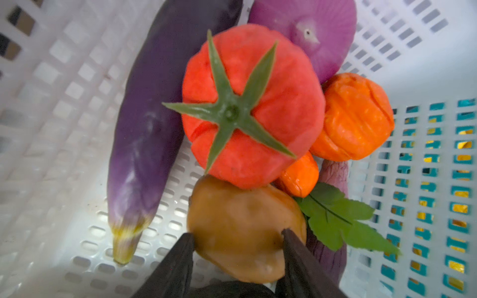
What left/right and up/down correction puts the brown potato dead ahead of the jaws?
=> Right by 6 millimeters; up by 12 millimeters.
If the gripper moves 100 millimeters in the direction it points, is it still short of the purple onion, or not?
=> No.
Left or right: which way must the jaws travel to line up with the white basket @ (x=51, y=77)?
=> Left.
Check whether the end effector's approach axis comes within 50 millimeters of the long eggplant.
=> No.
Q: fingertip offset to the red tomato in gripper frame?
=> Right by 8 millimeters; up by 71 millimeters; forward by 5 millimeters.
Give the up/down error between the gripper's forward axis and the white basket, measured in the wrist camera view.
=> Up by 79 millimeters.
Along the viewing direction, how far away is the brown potato?
=> 85 millimeters.
If you want to line up with the purple onion, is it a left or a right move?
=> Right.
